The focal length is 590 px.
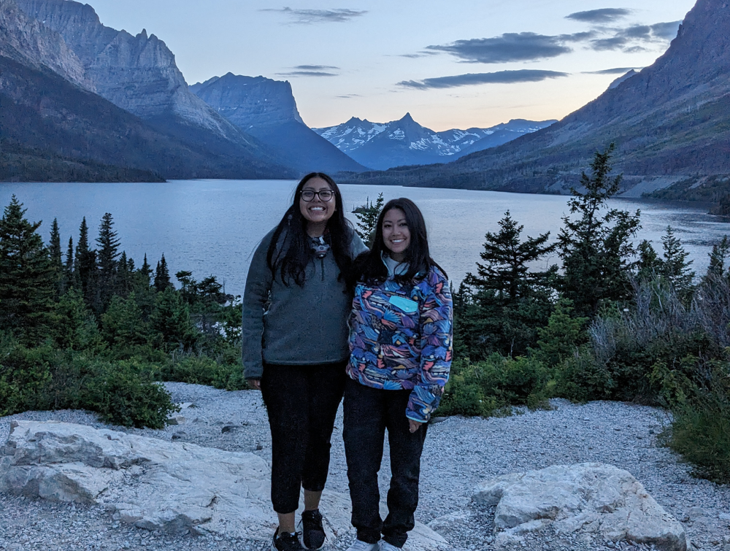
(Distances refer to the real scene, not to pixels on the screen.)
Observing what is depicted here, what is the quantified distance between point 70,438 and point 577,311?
19.0 meters

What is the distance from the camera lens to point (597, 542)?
3.84 metres

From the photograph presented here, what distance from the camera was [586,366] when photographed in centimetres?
876

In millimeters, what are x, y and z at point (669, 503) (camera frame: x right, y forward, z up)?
(2441, 4699, -1834)

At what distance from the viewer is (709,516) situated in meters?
4.38

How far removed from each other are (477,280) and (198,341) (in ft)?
40.4

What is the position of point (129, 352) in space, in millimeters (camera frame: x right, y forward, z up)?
(-6975, 17344, -2271)

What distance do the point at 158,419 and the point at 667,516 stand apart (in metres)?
5.56

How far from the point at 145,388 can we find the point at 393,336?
199 inches

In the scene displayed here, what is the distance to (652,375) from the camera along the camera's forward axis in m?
7.74

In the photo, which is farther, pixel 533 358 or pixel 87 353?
pixel 87 353

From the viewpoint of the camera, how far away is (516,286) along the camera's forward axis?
2516 centimetres

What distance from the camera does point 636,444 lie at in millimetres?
6402

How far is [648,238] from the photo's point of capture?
5950 cm

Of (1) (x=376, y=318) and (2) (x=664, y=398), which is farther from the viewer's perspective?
(2) (x=664, y=398)

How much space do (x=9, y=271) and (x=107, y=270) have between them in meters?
34.9

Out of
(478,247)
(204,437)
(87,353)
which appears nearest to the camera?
(204,437)

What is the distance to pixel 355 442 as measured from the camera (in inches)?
132

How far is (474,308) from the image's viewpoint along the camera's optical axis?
2377 centimetres

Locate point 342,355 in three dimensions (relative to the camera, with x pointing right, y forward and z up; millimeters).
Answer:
(-129, 3379, -459)

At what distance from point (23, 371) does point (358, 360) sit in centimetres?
610

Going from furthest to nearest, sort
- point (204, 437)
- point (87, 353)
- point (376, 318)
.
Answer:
point (87, 353), point (204, 437), point (376, 318)

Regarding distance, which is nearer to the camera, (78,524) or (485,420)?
(78,524)
